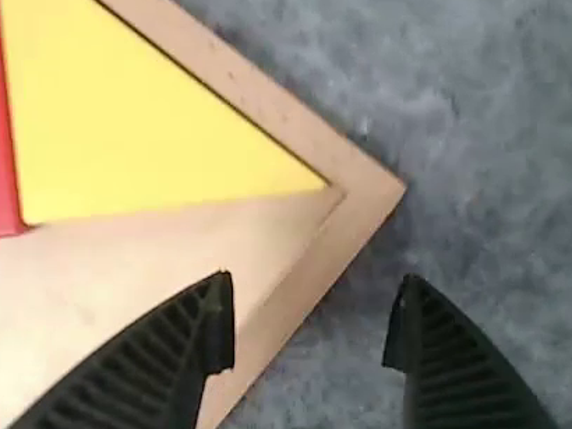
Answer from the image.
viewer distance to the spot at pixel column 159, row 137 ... 5.7 inches
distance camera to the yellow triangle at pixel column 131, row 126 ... 5.7 inches
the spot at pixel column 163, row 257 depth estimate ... 5.9 inches
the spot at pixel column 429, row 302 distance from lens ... 4.5 inches
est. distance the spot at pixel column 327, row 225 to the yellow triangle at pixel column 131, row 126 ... 2.0 inches
